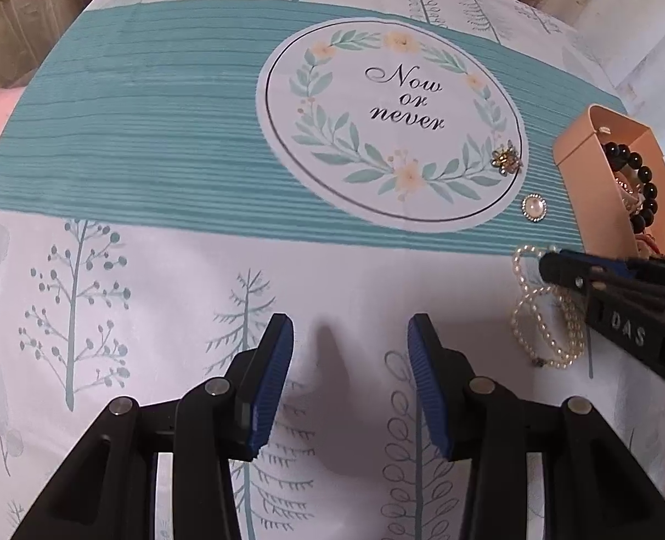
Operator: Is pixel 454,162 farther from the camera than pixel 267,483, or is it the other way around?
Robot: Pixel 454,162.
Operator: What is the Euclidean distance between pixel 267,483 and pixel 498,244?
Robot: 186 mm.
Operator: Can you tell me whether pixel 579,66 or pixel 238,281 is closer to the camera?
Robot: Pixel 238,281.
Operator: Estimate the real-world distance between pixel 172,124 and pixel 579,66.
Robot: 458 mm.
Operator: What's the depth to pixel 172,124?
Robot: 182 mm.
Operator: how far away is pixel 498,244 from the camera in this shot
Robot: 189 mm.
